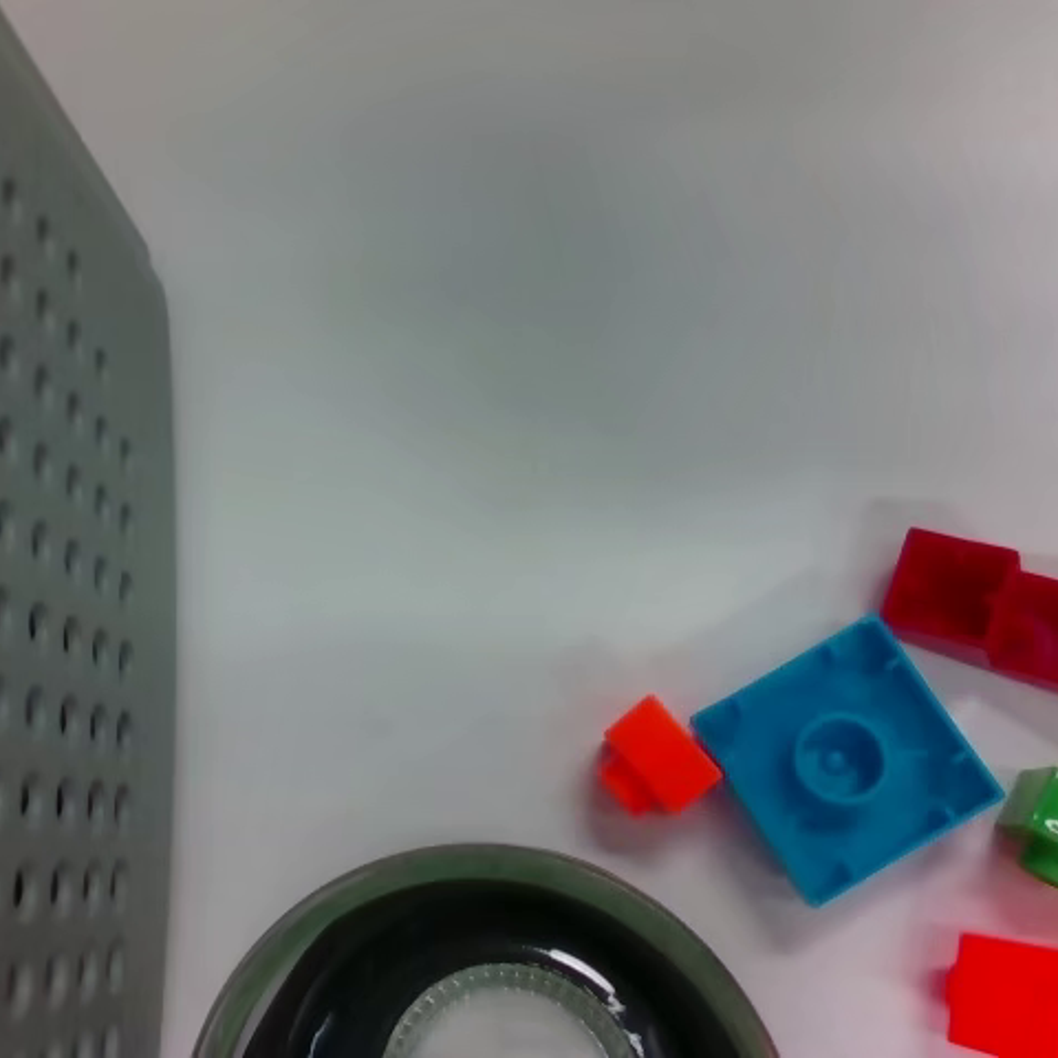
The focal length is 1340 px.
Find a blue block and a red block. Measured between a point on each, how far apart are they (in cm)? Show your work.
Blue block: at (845, 761), depth ≈ 19.8 cm
Red block: at (655, 765), depth ≈ 19.9 cm
Difference in the image plane ≈ 2.7 cm
Depth difference = 19.9 - 19.8 = 0.1 cm
Straight-line distance = sqrt(difference in the image plane^2 + depth difference^2) = sqrt(2.7^2 + 0.1^2) = 2.7 cm
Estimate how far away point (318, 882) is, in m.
0.218
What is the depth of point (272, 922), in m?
0.218
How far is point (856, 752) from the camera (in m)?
0.198
